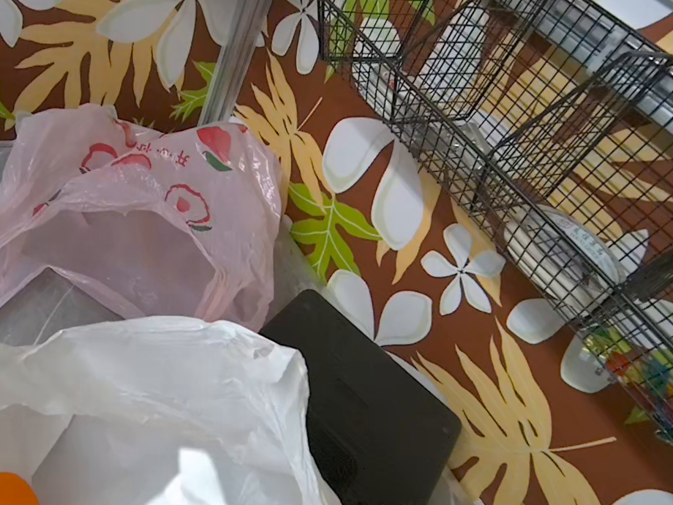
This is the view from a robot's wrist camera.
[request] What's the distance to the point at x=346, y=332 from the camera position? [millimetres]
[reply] 599 millimetres.
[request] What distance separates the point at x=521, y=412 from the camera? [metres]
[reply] 0.592 metres.
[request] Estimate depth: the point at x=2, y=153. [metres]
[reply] 0.597 metres.
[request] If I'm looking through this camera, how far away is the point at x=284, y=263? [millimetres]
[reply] 731 millimetres.
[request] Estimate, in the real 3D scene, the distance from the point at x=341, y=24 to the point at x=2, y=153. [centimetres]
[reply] 46.1 centimetres.
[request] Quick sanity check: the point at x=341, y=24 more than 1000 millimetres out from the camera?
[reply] No.
